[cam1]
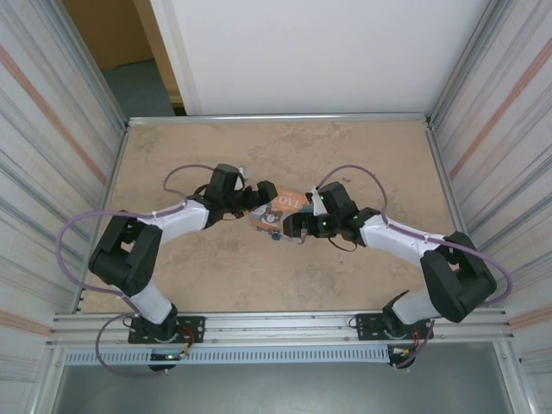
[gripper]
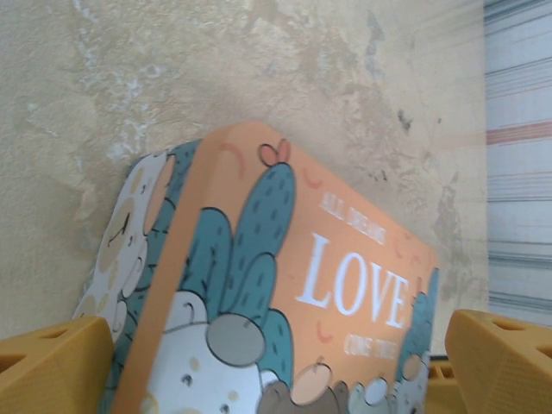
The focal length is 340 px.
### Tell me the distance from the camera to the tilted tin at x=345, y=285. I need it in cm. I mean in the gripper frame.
13.6

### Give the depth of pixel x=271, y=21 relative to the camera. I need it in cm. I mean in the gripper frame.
21.2

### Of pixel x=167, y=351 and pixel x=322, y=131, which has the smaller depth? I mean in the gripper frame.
pixel x=167, y=351

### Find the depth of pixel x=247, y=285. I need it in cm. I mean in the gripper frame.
10.0

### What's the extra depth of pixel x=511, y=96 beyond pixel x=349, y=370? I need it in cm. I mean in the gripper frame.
46.7

